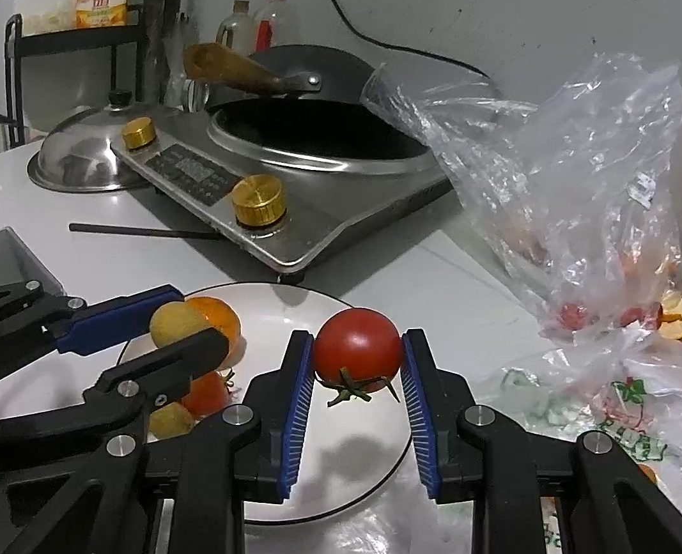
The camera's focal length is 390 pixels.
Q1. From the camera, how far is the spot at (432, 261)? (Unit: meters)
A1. 0.408 m

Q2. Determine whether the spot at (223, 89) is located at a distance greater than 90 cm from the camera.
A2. no

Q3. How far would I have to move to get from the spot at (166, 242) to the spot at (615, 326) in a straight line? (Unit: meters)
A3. 0.450 m

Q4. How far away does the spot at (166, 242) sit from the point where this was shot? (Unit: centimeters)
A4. 36.5 cm

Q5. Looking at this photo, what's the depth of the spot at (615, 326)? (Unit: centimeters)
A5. 31.3 cm

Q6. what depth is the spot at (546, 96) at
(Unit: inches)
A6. 20.2 in

